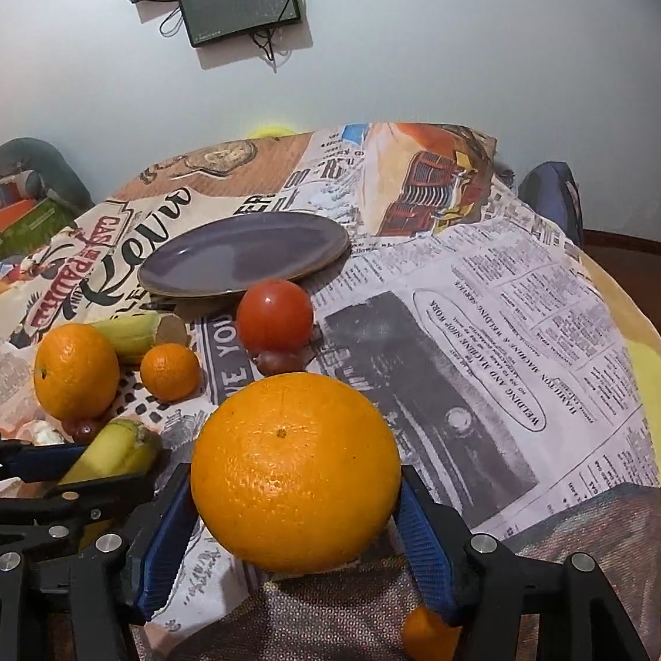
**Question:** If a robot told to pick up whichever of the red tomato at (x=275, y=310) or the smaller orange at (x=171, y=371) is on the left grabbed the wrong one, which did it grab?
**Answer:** the red tomato

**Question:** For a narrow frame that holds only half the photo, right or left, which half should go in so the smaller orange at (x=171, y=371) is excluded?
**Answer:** right

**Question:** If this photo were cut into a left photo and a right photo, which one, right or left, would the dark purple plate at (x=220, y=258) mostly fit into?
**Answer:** left

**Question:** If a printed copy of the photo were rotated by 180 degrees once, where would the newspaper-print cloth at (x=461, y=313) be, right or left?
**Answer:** left

